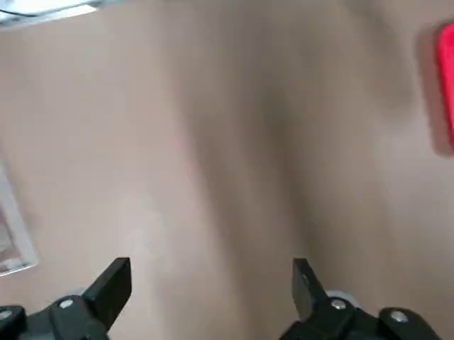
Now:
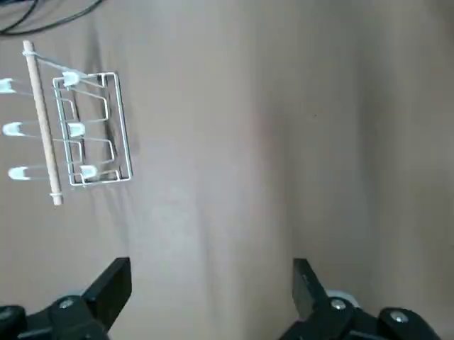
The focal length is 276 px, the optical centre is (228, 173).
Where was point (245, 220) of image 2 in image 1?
[197, 280]
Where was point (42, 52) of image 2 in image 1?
out of view
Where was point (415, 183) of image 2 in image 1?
[377, 205]
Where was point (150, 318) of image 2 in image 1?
out of view
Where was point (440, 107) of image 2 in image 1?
[387, 119]
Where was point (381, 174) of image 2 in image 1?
[339, 202]
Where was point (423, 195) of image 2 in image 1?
[387, 216]
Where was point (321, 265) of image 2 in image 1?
[292, 313]
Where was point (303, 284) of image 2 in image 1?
on the gripper
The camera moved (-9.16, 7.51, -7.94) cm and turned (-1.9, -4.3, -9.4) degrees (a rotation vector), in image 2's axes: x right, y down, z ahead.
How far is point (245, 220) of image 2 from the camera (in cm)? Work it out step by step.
Same point in image 1: (197, 280)
Lens distortion: small
With the camera's turn undone = (197, 280) rotated by (1.9, 4.3, 9.4) degrees = (202, 264)
Disparity in y = 264 − 220 = 44 px
Pixels from centre = 264 − 173 = 91 px
Depth = (focal length × move down − pixels from centre × move ahead) / disparity = (276 × 7.51 − 91 × (-7.94)) / 44 = (2072.76 − (-722.54)) / 44 = 2795.3 / 44 = 63.5 cm
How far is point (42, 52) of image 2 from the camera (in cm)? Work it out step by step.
Same point in image 1: out of view, so can't triangulate
Estimated depth ≈ 57.8 cm
